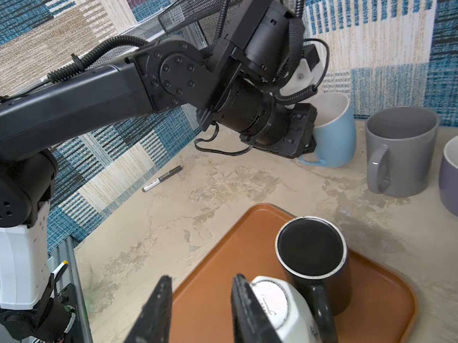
Question: From which side should air be blown at the light blue mug seen at 334,130 to move it away from the photo's middle, left or right?
[a] right [b] left
Answer: b

Question: Assuming the light blue mug seen at 334,130 and the white mug seen at 282,301 were identical in real size, which would cover fewer pixels, the light blue mug seen at 334,130 or the white mug seen at 282,301?
[a] the white mug [b] the light blue mug
Answer: b

Question: Going to the light blue mug seen at 334,130 and then back again, does the gripper move rightward first, in the camera's view?
[a] yes [b] no
Answer: a

Question: In the picture, is moving to the smooth brown tray seen at 375,323 from the centre a move towards or away from the right edge?
[a] away from [b] towards
Answer: b

Question: Would cropping away the left half of this picture keep the part of the smooth brown tray seen at 375,323 in view?
[a] no [b] yes
Answer: b

Question: When the gripper slides sideways to push the white mug seen at 282,301, which side of the gripper leads, left or right, from the camera's view?
[a] right [b] left
Answer: a

